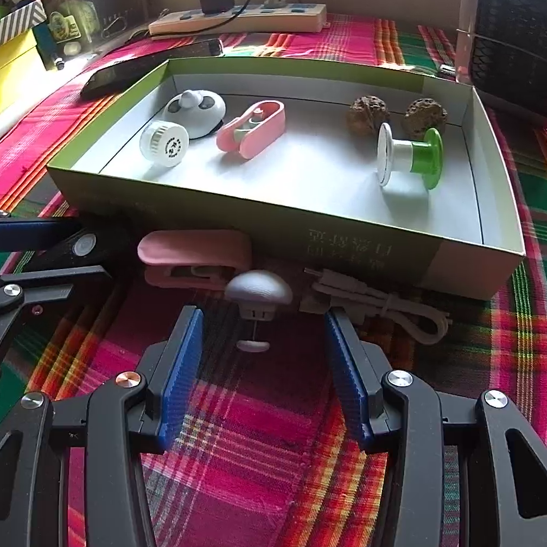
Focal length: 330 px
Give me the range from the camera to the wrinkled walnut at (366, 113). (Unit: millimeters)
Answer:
187 millimeters
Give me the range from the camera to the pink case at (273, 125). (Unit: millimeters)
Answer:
201 millimeters
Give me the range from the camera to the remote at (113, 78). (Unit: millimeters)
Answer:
305 millimeters
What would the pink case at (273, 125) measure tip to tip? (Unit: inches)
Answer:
1.9 inches
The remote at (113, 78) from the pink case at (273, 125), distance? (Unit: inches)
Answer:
8.5 inches
